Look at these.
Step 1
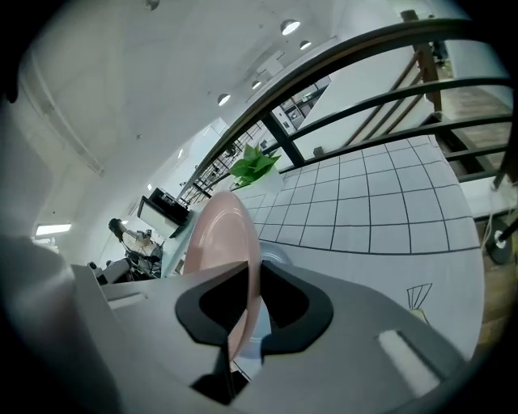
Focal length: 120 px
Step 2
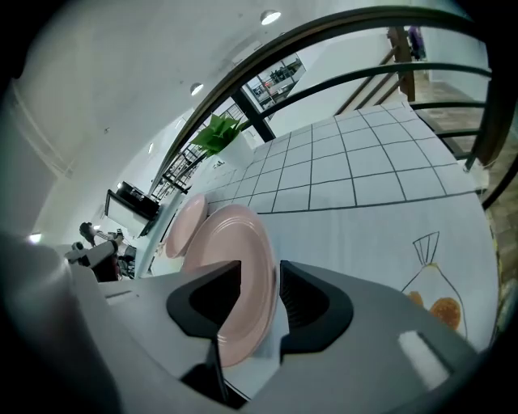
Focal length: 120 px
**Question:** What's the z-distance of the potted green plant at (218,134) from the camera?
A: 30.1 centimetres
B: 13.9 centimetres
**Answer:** A

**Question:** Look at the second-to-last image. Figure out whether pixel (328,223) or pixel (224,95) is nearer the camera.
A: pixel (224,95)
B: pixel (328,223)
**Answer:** B

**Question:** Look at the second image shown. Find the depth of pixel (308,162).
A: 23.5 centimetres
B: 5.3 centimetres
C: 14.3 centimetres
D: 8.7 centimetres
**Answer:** A

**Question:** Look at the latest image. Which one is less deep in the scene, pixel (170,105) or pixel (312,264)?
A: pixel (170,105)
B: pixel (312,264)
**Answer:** B

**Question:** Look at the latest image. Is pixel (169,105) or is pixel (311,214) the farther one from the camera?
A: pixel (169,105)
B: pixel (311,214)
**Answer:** A

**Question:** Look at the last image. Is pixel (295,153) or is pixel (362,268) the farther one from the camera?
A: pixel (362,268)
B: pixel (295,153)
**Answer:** B

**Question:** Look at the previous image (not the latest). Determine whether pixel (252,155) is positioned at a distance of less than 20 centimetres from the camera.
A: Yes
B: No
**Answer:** B

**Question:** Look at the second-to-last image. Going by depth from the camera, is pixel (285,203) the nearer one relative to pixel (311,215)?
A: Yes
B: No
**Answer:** B

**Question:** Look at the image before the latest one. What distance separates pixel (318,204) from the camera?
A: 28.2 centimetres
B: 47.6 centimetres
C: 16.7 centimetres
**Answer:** A

